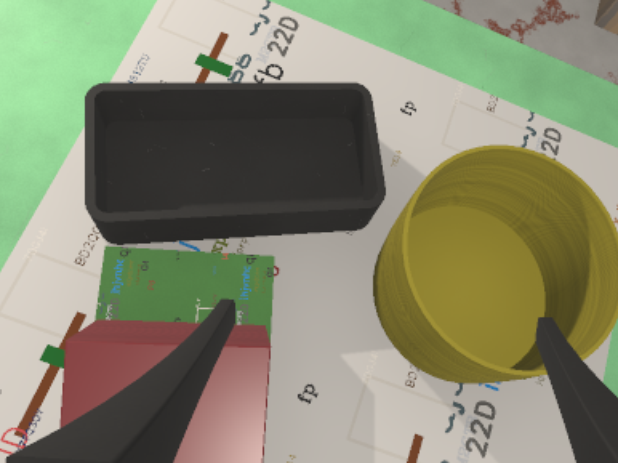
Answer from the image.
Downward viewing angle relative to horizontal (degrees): 70
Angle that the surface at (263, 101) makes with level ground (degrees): 90
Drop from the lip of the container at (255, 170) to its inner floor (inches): 1.1
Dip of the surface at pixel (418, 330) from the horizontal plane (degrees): 89
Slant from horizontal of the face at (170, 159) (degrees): 0
